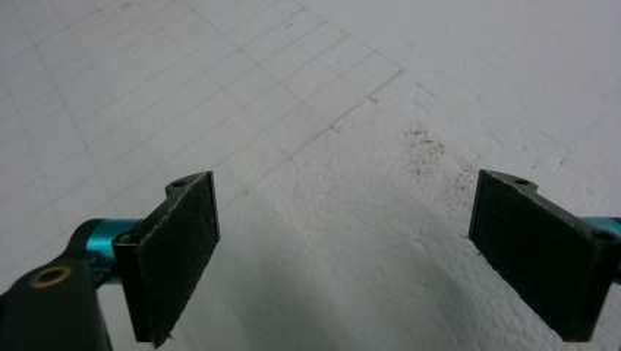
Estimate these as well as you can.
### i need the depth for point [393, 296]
~10.4 centimeters

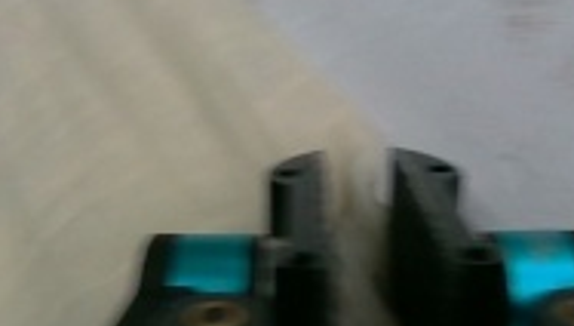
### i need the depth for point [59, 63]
~14.4 centimeters

